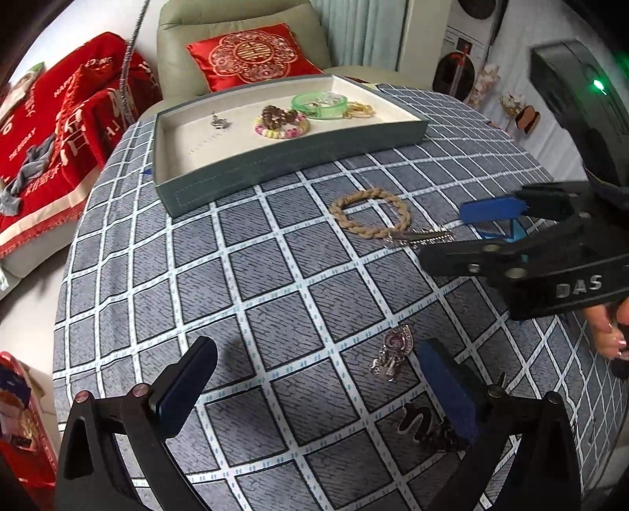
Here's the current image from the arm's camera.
how about the surface at (266, 132), is it farther than 20 inches from the camera
no

Looking at this photo, would you say the surface at (234, 156) is nearer to the camera than the surface at (330, 366)?
no

I need to know which of the surface at (260, 243) and the surface at (276, 431) is farther from the camera.
the surface at (260, 243)

Estimate depth: the surface at (224, 234).
6.4 inches

Estimate, in the real 3D scene, the distance from the surface at (276, 431) to the surface at (230, 219).
5.6 inches

Tell me how far into the scene the surface at (230, 219) sits, measured from the camera.
6.7 inches

What's the as-the-crow-flies distance from the surface at (224, 234) to the surface at (330, 366)?
4.4 inches

Quick check: how far is the surface at (260, 243) from the surface at (266, 132)?
5.7 inches

